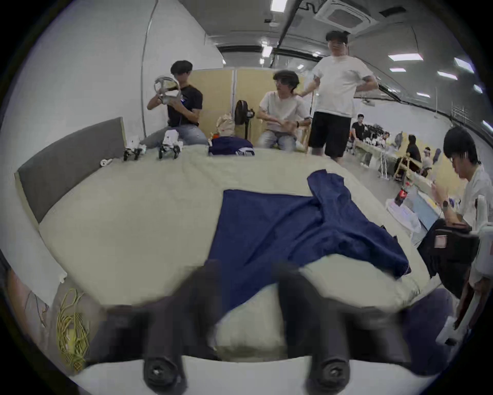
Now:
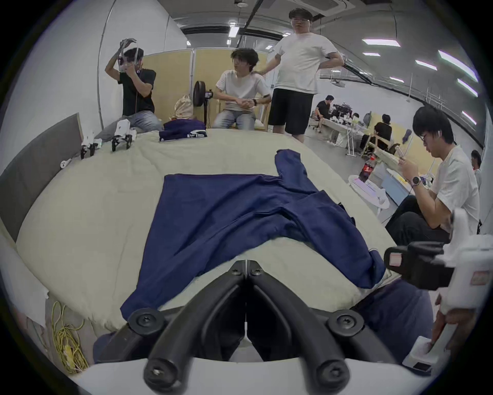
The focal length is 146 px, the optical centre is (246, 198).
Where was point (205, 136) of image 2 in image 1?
[252, 154]
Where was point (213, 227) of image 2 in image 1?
[278, 242]
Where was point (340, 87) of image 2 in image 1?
[370, 106]
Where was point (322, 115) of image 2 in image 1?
[356, 137]
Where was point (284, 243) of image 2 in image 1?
[338, 259]
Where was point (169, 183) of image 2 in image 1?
[229, 198]
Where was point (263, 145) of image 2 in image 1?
[308, 167]
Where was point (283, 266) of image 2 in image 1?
[338, 280]
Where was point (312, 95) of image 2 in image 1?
[350, 118]
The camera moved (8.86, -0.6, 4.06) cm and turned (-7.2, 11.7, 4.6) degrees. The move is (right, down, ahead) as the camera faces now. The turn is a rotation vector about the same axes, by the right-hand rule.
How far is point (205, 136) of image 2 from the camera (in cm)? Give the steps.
Same point in image 1: (252, 154)
Lens distortion: too large to triangulate
Depth ≈ 85.5 cm
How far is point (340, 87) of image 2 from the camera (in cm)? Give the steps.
Same point in image 1: (370, 106)
Lens distortion: too large to triangulate
Depth ≈ 505.1 cm
